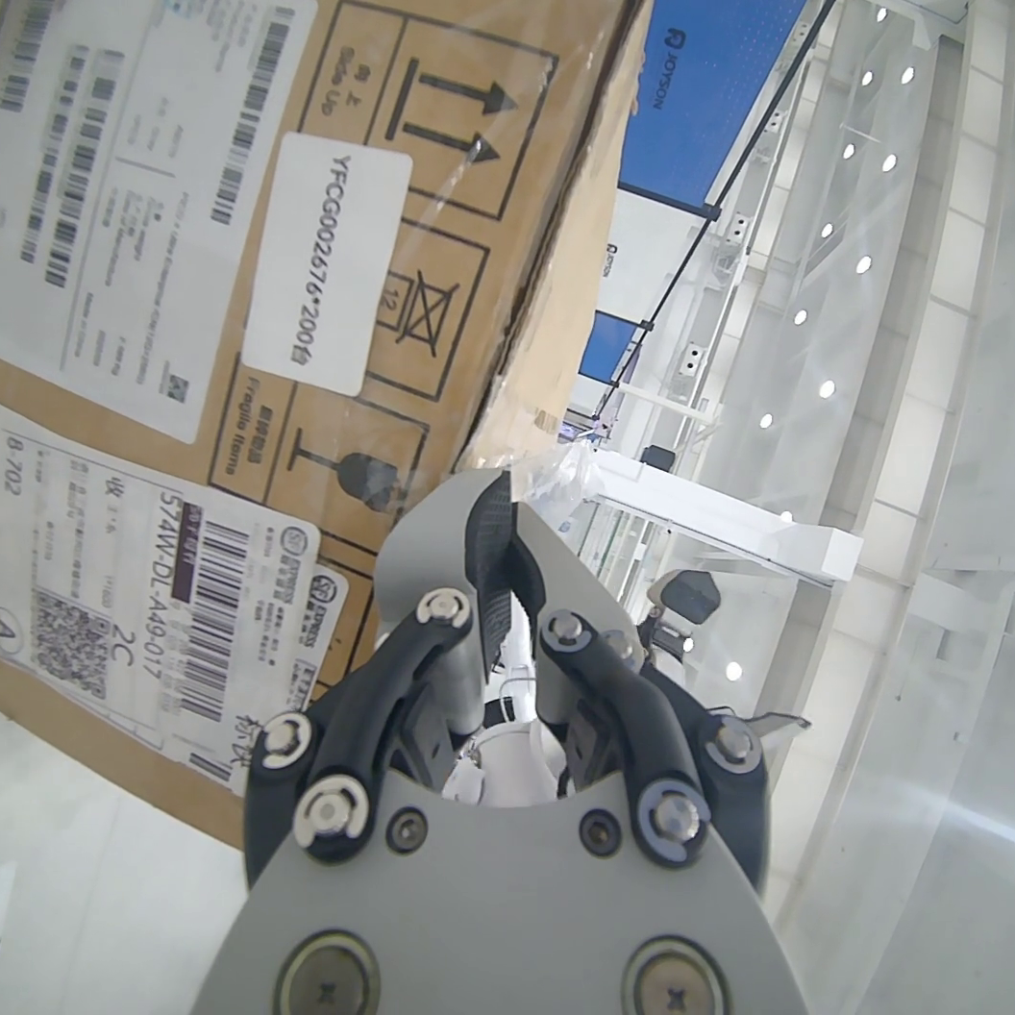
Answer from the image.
The object referred to as the white shipping label at column 339, row 195 is roughly 5 cm long.
From the viewpoint of this photo, the white shipping label at column 339, row 195 is 9 cm away.
From the viewpoint of this photo, the cardboard box is 10 cm away.
